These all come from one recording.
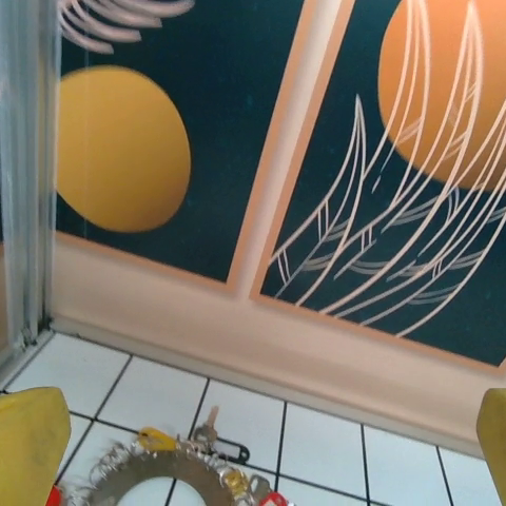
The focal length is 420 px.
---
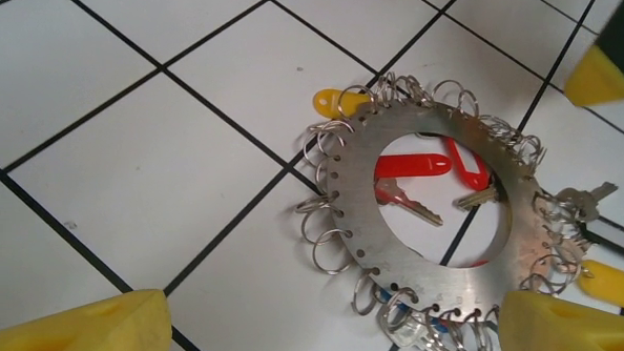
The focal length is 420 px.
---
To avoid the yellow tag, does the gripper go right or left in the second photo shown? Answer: Left
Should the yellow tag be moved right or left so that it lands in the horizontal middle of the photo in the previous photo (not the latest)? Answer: Right
